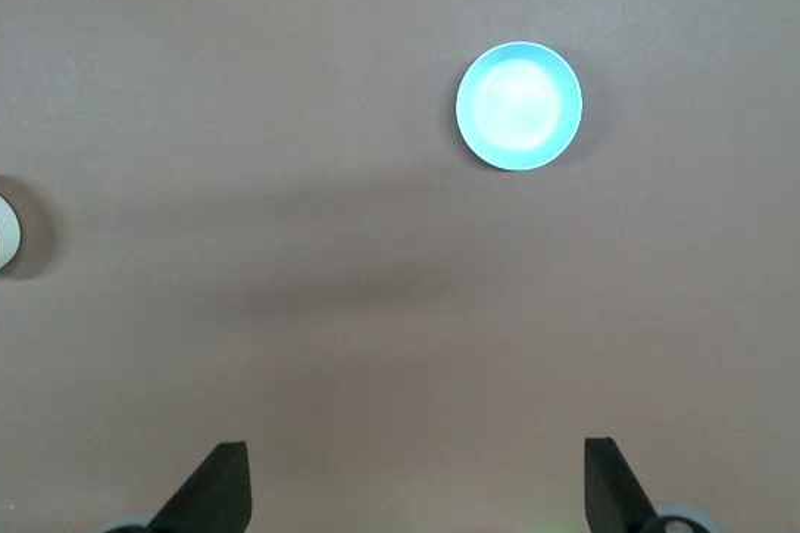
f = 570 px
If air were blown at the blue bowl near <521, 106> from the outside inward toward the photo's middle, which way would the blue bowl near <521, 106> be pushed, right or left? left
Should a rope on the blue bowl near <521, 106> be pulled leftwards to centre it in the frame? yes
